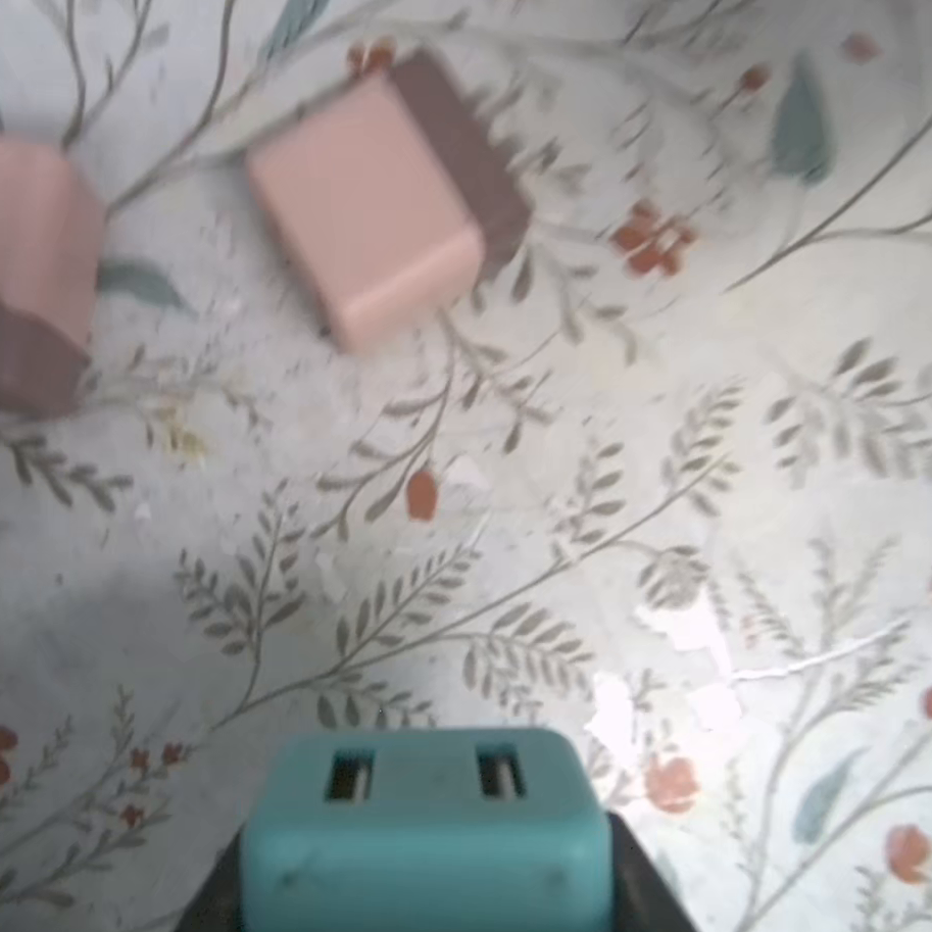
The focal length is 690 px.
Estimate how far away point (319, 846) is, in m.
0.07
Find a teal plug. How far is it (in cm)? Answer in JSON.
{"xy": [425, 848], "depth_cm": 7.2}
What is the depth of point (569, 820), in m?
0.07
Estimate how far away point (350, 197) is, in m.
0.13
